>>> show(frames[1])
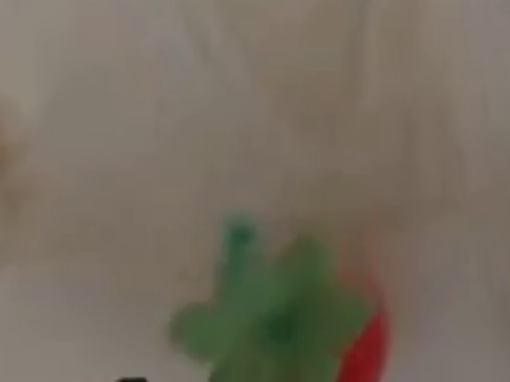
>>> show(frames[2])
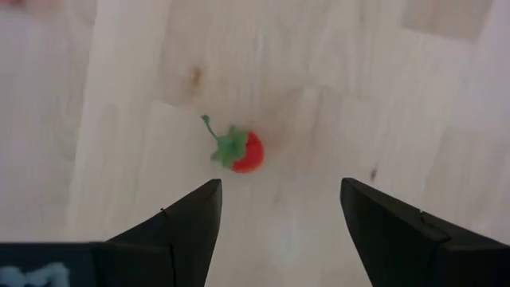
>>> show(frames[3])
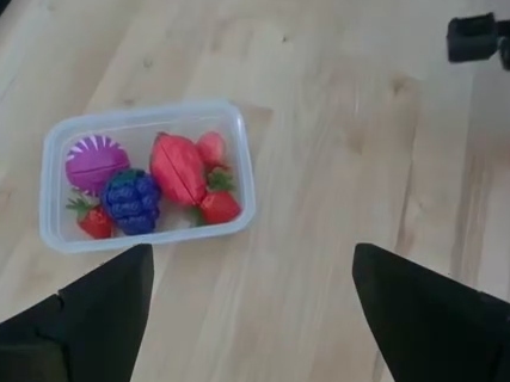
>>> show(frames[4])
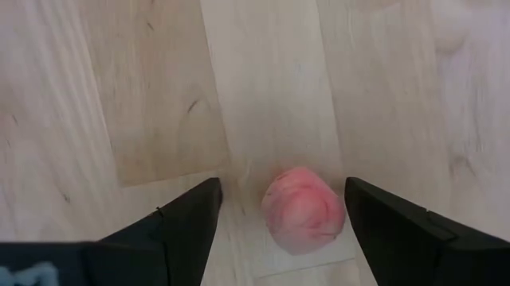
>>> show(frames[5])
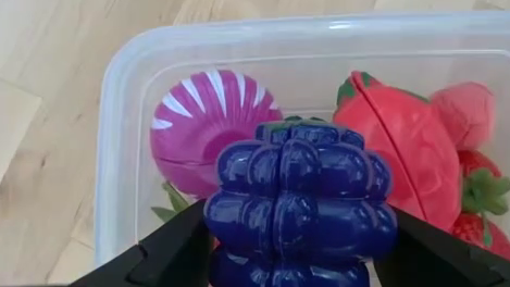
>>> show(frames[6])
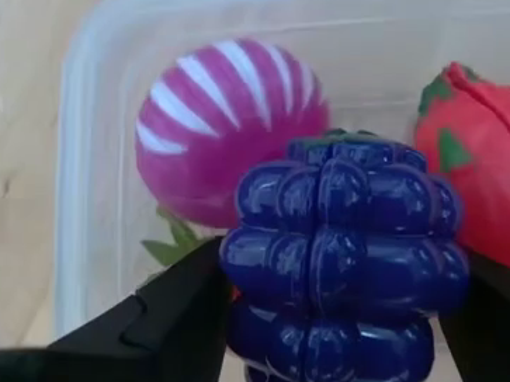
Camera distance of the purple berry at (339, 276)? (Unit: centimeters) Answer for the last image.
7.5

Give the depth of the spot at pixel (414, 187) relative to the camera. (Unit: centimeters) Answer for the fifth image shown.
12.3

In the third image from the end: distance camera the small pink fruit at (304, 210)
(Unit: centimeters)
9.0

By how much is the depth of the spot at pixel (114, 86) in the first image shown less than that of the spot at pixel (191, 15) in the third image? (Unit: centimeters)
32.9

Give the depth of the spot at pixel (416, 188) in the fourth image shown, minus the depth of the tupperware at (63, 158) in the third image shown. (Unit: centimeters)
-21.2

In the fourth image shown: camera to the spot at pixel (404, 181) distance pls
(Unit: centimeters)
11.3

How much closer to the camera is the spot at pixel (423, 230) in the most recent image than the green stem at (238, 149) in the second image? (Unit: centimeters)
9.0

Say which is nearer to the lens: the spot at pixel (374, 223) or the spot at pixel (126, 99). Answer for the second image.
spot at pixel (374, 223)

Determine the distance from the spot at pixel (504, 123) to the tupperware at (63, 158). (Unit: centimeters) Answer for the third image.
42.2

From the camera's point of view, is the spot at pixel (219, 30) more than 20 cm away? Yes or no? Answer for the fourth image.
no

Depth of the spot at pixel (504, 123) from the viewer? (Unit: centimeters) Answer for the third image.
40.3

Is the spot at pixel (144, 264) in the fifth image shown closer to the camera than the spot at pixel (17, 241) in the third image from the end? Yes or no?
yes

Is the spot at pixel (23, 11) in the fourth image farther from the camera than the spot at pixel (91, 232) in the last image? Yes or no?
no

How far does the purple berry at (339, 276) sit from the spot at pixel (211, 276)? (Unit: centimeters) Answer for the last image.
2.4

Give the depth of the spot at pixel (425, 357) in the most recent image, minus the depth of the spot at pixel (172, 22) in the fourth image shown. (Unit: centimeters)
-2.6

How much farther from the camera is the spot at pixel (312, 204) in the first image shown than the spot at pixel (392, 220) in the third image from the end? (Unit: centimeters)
4.5

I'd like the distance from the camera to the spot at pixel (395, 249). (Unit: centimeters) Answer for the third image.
35.0

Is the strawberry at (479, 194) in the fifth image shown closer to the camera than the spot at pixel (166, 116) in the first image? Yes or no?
no

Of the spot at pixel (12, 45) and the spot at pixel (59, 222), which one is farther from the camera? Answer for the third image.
spot at pixel (12, 45)

